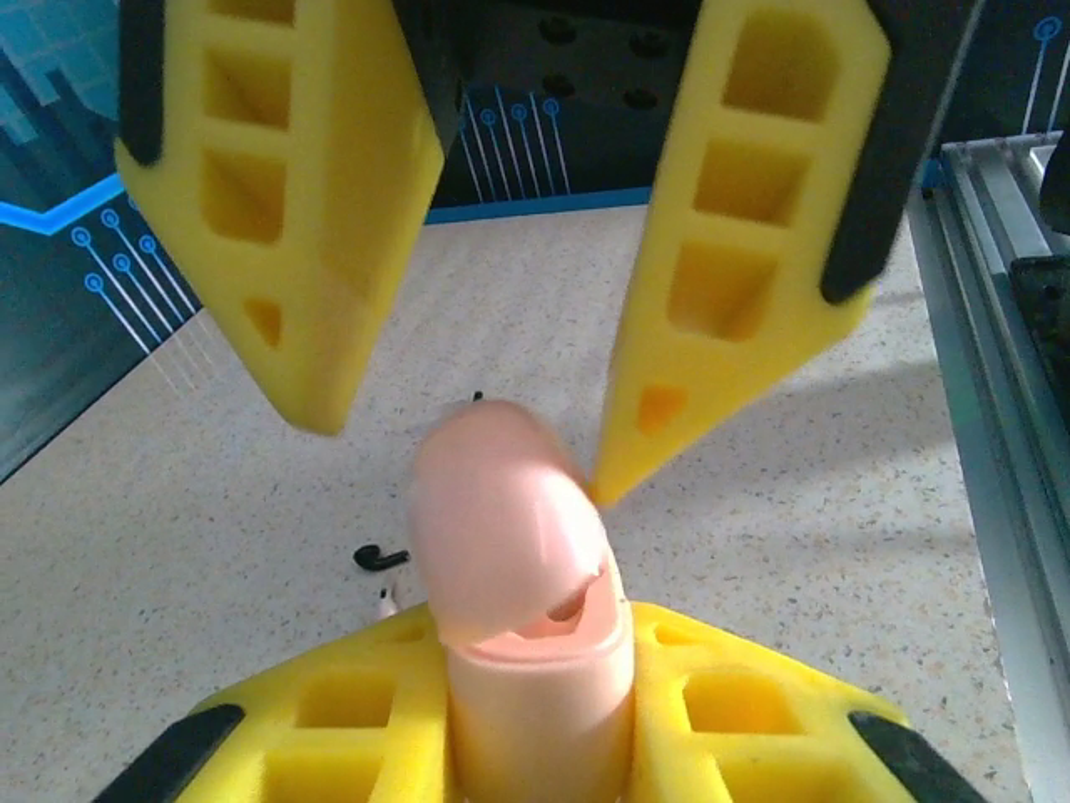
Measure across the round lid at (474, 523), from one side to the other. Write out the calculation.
Actual size ≈ 1.9 cm
Edge pixels: (412, 544), (582, 488)
Size in the image = sqrt((582 - 412)^2 + (544 - 488)^2) = 179 px
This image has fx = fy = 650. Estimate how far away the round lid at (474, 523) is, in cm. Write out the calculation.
Depth = focal length * actual size / size in the image = 650 * 1.9 / 179 = 6.9 cm
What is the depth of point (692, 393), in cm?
7.3
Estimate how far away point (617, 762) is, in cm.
6.4
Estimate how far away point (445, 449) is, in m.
0.07
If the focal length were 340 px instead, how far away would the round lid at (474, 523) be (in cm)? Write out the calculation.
Depth = focal length * actual size / size in the image = 340 * 1.9 / 179 = 3.6 cm
